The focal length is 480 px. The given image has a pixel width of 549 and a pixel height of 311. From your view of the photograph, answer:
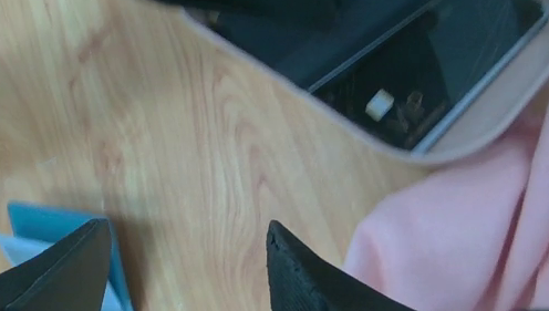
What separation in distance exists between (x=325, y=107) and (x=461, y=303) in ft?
0.335

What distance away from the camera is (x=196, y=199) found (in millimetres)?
294

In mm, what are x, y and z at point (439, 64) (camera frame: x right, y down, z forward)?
(73, -41, 230)

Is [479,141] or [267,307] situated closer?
[479,141]

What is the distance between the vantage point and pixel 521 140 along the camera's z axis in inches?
8.33

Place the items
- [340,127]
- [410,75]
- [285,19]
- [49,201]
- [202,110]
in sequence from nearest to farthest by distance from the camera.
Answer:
[285,19]
[410,75]
[340,127]
[202,110]
[49,201]

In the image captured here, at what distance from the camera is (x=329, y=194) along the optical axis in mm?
263

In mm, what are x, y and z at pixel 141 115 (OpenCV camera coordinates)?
(-92, -27, 317)

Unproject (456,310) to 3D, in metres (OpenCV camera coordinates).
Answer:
(0.075, 0.065, 0.209)

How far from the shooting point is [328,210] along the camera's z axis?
263 mm

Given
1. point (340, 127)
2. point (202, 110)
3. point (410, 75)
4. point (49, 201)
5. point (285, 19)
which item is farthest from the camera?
point (49, 201)

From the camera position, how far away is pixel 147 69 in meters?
0.320

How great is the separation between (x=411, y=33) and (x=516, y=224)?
94 mm

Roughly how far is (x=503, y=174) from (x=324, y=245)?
93 millimetres

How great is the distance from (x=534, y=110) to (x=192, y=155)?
0.592 feet

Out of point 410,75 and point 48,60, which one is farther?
point 48,60

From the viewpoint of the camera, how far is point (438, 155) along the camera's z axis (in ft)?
0.730

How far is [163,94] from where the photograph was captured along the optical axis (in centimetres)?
31.2

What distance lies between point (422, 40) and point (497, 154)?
0.199 feet

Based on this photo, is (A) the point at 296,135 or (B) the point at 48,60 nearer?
(A) the point at 296,135

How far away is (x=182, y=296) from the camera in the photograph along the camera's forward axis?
290 mm

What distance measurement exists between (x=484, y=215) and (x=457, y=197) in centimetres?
1.3

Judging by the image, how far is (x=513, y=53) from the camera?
22.6cm
